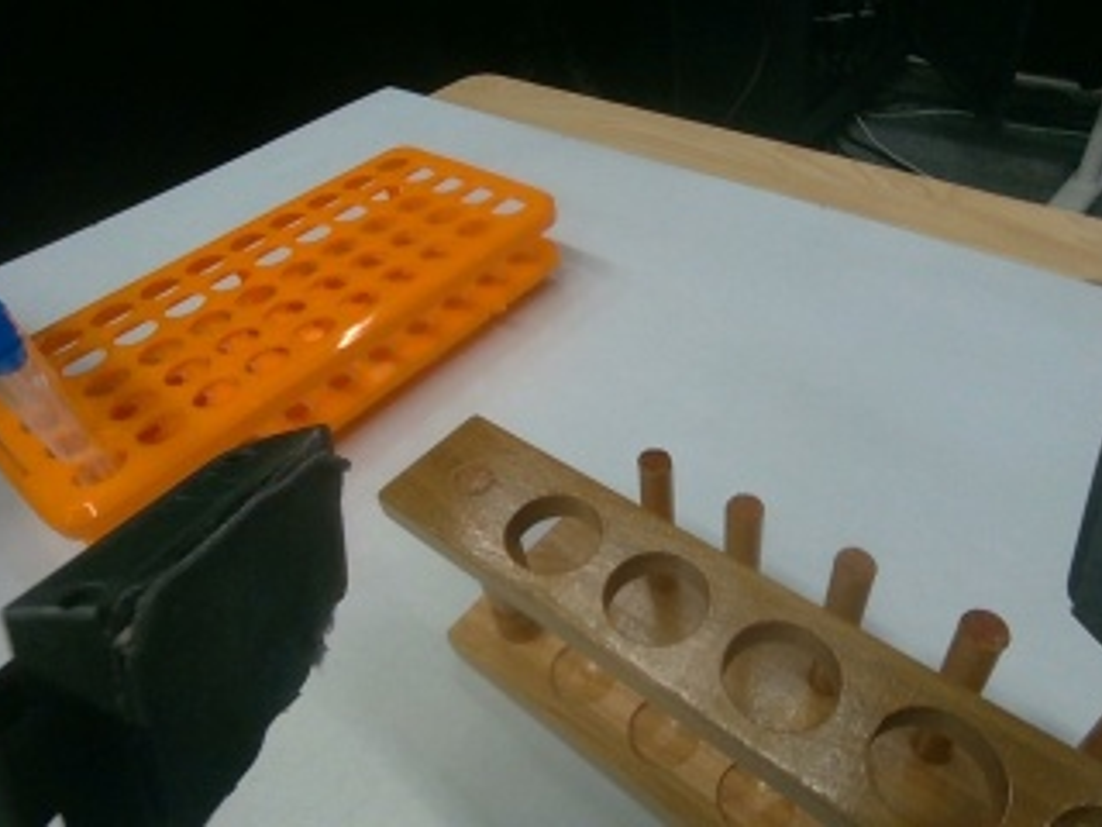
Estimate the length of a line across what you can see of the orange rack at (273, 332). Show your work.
Physical span ≈ 24.0 cm
Edge pixels: (7, 475), (542, 197)
Span in pixels = √((542 - 7)² + (475 - 197)²) = 603 px
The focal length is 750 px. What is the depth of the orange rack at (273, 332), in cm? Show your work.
Distance = focal length · physical span / span in pixels = 750 · 24.0 / 603 = 29.9 cm
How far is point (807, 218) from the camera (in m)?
0.417
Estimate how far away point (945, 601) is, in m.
0.245
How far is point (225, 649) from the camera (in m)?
0.065
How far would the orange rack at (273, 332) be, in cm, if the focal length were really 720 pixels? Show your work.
Distance = focal length · physical span / span in pixels = 720 · 24.0 / 603 = 28.7 cm
